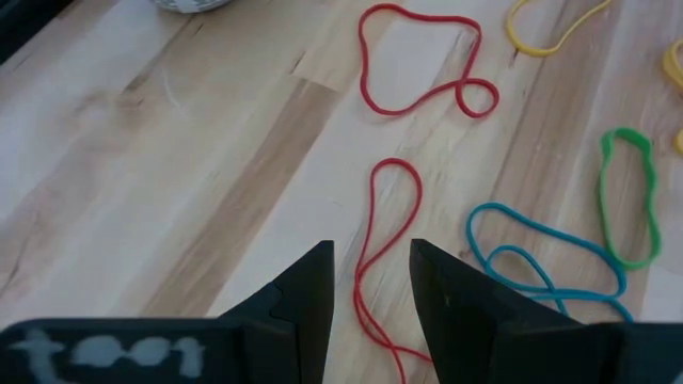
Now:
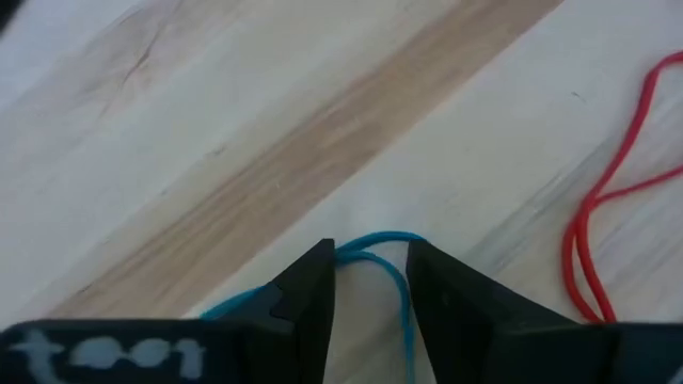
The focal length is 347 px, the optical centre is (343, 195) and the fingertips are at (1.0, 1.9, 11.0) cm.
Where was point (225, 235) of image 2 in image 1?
out of view
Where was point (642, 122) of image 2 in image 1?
[374, 209]
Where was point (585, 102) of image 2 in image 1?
[342, 206]
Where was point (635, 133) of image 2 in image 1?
[372, 217]
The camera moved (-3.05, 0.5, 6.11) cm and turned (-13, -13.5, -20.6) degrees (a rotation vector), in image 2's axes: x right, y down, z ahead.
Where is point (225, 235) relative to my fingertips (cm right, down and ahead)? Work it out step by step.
In image 1: out of view, so can't triangulate
Depth ≈ 11.3 cm
Right of the camera = (x - centre x) * depth / focal length = (225 - 343) * 11.3 / 347 = -3.8 cm
Down from the camera = (y - centre y) * depth / focal length = (235 - 195) * 11.3 / 347 = 1.3 cm
Offset = (right, down, depth) - fingertips = (-3.8, 1.3, 11.3) - (1.0, 1.9, 11.0) = (-4.8, -0.6, 0.3) cm
Between the fingers? maybe
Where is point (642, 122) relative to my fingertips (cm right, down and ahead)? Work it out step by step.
In image 1: (374, 209)
Lens distortion: small
With the camera's turn undone = (374, 209) rotated by (13, 13.5, 20.6) degrees = (466, 156)
Shift in x = 466 - 642 = -176 px
Pixels from centre = 466 - 343 = 123 px
Depth = (focal length * move right - pixels from centre * move ahead) / shift = (347 * (-3.05) - 123 * 6.11) / (-176) = (-1058.35 - 751.53) / (-176) = -1809.88 / (-176) = 10.3 cm
Right of the camera = (x - centre x) * depth / focal length = (642 - 343) * 10.3 / 347 = 8.9 cm
Down from the camera = (y - centre y) * depth / focal length = (122 - 195) * 10.3 / 347 = -2.2 cm
Offset = (right, down, depth) - fingertips = (8.9, -2.2, 10.3) - (1.0, 1.9, 11.0) = (7.9, -4.1, -0.7) cm
Between the fingers? no
